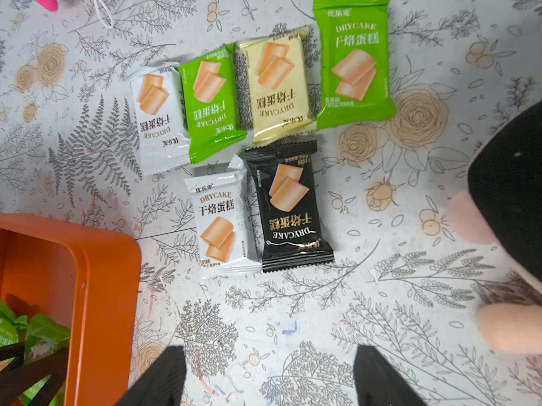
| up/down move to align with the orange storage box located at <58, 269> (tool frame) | down 3.4 inches |
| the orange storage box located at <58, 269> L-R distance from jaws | left 8.6 inches |
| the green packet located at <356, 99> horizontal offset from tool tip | right 2.2 inches |
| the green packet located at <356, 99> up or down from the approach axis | up |
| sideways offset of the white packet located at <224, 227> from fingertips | left 1.4 inches |
